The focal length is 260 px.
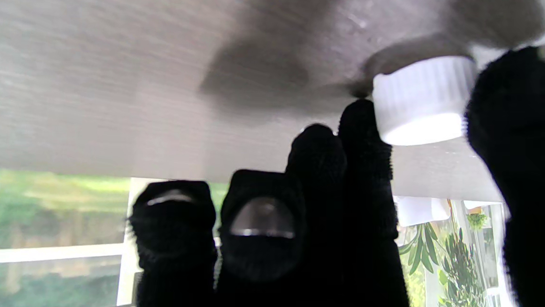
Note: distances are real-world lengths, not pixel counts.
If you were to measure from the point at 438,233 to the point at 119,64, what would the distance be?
80.8cm

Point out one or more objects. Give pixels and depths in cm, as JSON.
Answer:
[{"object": "white cap", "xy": [421, 101], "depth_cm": 6.9}]

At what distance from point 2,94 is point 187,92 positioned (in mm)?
69

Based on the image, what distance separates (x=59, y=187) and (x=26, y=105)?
0.792 feet

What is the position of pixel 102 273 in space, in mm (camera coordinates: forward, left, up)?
(307, 195, -138)

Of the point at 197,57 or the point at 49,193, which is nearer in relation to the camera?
the point at 197,57

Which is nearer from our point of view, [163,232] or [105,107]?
[163,232]

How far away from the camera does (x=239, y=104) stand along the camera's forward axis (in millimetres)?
101

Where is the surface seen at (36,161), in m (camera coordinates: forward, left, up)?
(0.232, 0.201, -0.007)

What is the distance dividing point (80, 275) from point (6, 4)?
333 millimetres

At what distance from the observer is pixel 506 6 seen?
2.04 inches

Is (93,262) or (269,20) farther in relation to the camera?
(93,262)

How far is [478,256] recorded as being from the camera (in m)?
0.88

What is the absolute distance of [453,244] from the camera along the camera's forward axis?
715 mm

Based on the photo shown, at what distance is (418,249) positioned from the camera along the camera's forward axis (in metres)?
0.61

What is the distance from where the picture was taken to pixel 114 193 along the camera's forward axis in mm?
324

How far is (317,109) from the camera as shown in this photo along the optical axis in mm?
103

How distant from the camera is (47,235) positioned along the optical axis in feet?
0.95
